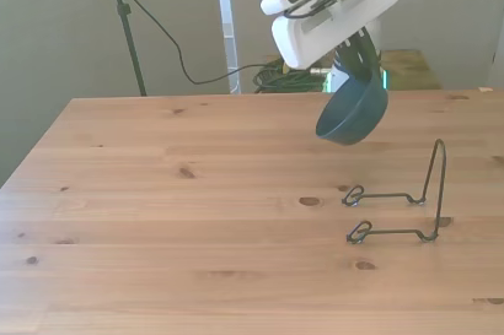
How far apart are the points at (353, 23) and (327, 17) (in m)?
0.042
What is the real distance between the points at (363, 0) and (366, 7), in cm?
1.2
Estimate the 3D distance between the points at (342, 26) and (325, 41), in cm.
3.5
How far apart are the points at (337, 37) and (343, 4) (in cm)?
4.7
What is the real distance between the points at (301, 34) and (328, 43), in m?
0.043
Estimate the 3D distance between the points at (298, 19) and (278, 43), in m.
0.043
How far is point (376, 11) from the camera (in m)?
0.693
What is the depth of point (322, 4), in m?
0.654
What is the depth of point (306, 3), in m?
0.632
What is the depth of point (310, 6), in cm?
63.5
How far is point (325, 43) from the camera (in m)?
0.660
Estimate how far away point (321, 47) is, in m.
0.658
